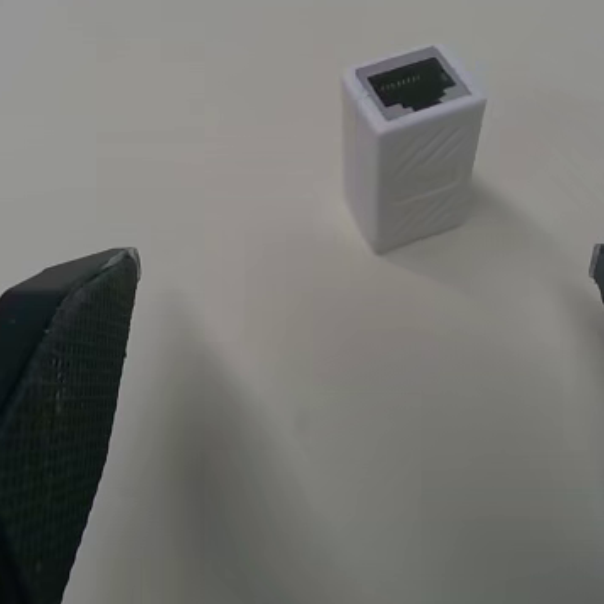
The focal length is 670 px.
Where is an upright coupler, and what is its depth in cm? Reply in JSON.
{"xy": [413, 146], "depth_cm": 10.5}
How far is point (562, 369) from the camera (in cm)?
10.7
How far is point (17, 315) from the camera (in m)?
0.070
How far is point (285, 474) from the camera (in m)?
0.099
